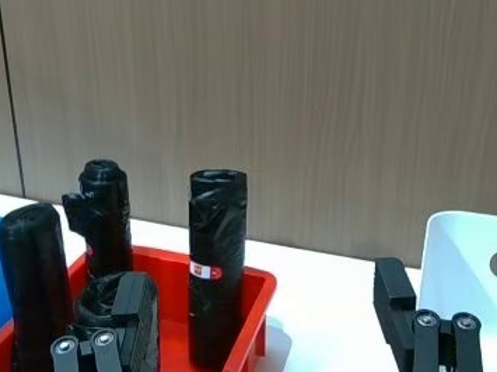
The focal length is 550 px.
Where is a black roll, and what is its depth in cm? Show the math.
Location: (216, 189)
Edges: (212, 369), (219, 170)
Apparent size = √((219 - 212)² + (369 - 170)²) = 199 px
True size ≈ 16.3 cm
Distance = focal length × true size / apparent size = 550 × 16.3 / 199 = 45.1 cm
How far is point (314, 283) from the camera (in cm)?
57.2
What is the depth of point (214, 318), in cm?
43.3
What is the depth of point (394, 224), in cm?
59.2
